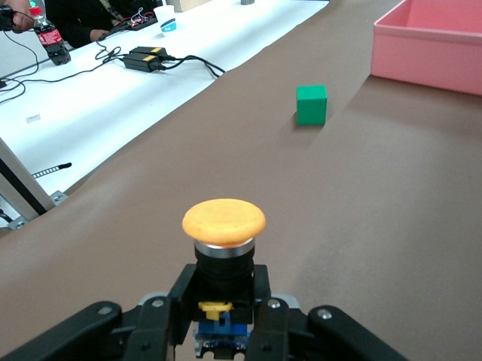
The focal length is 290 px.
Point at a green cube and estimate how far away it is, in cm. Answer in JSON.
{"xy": [312, 98], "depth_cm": 47.7}
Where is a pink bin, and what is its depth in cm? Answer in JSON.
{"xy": [427, 40], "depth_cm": 50.5}
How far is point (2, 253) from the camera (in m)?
0.38
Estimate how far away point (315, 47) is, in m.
0.76
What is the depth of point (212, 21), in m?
1.06
